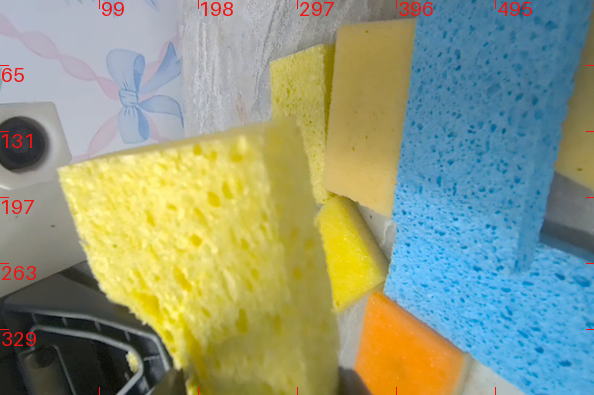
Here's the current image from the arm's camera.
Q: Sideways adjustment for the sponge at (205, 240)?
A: 1.0 centimeters to the left
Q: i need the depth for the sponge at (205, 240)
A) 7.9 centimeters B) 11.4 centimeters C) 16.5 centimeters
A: A)
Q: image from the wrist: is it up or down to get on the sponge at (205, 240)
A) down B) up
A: B)
